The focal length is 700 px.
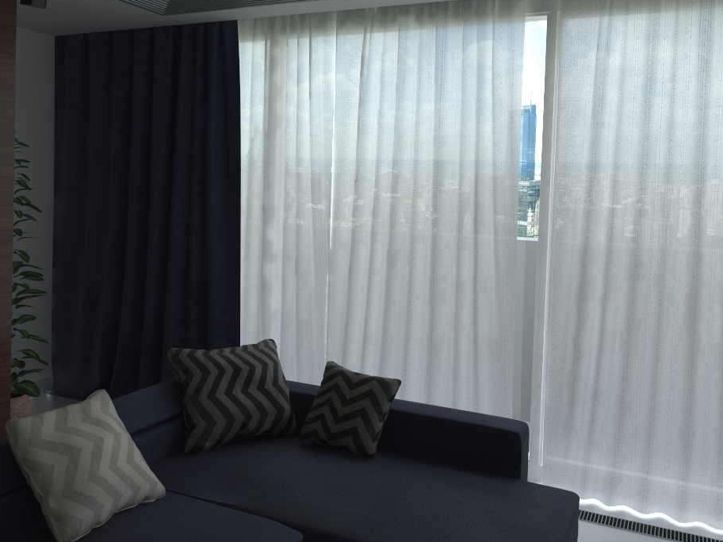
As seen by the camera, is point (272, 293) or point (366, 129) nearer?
point (366, 129)

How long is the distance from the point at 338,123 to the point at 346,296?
1.03m

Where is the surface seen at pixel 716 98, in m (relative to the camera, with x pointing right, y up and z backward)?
(1.66, 0.80, -3.24)

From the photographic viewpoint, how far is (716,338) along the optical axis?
3.33 m

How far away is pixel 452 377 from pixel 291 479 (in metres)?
1.29

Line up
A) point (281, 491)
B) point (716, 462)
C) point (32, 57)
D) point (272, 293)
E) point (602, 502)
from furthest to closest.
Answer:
1. point (32, 57)
2. point (272, 293)
3. point (602, 502)
4. point (716, 462)
5. point (281, 491)

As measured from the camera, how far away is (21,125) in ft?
15.3

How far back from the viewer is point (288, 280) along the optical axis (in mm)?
4320

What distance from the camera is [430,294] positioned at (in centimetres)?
391

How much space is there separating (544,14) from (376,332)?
6.53 feet

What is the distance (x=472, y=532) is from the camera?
262 centimetres

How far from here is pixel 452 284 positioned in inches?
154

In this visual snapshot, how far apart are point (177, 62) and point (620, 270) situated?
3.01 metres

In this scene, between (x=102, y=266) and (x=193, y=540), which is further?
(x=102, y=266)

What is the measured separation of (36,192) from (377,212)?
2520 millimetres

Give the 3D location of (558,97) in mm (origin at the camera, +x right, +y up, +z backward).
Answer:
(997, 880, -3500)

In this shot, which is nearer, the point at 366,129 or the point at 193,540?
the point at 193,540

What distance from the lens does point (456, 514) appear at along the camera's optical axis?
2735mm

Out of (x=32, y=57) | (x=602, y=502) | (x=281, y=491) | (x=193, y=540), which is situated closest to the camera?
(x=193, y=540)

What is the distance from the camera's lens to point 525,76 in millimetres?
3705

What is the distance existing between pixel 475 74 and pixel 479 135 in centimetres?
35

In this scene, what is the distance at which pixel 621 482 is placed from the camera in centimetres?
357

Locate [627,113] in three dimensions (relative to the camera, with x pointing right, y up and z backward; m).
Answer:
(1.30, 0.77, -3.40)
